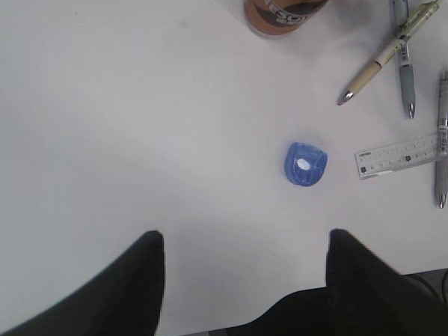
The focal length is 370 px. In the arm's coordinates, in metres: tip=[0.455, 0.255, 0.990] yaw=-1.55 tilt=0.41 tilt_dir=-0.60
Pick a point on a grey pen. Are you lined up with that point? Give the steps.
Grey pen: at (442, 142)
Where the gripper would land: (183, 184)
Gap right in the image ≈ 0.275 m
Gap up in the image ≈ 0.041 m
Image right, in the arm's axes = (cos(yaw), sin(yaw)) = (cos(-1.55), sin(-1.55)) = (0.021, -1.000)
Image up, in the arm's axes = (-sin(yaw), cos(yaw)) = (1.000, 0.021)
Move = gap right × image right + gap up × image up = 0.275 × (0.021, -1.000) + 0.041 × (1.000, 0.021) = (0.047, -0.274) m
Target = tip + move = (0.455, 0.255) + (0.047, -0.274) = (0.502, -0.019) m
Distance to move = √(0.047² + (-0.274)²) = 0.278 m
Lined up (within 0.02 m)? 0.278 ≥ 0.02, so no
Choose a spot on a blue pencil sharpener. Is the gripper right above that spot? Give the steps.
Blue pencil sharpener: at (306, 164)
Where the gripper would land: (183, 184)
Gap right in the image ≈ 0.114 m
Gap up in the image ≈ 0.020 m
Image right, in the arm's axes = (cos(yaw), sin(yaw)) = (cos(-1.55), sin(-1.55)) = (0.021, -1.000)
Image up, in the arm's axes = (-sin(yaw), cos(yaw)) = (1.000, 0.021)
Move = gap right × image right + gap up × image up = 0.114 × (0.021, -1.000) + 0.020 × (1.000, 0.021) = (0.022, -0.114) m
Target = tip + move = (0.455, 0.255) + (0.022, -0.114) = (0.477, 0.141) m
Distance to move = √(0.022² + (-0.114)²) = 0.116 m
Lined up (within 0.02 m)? 0.116 ≥ 0.02, so no
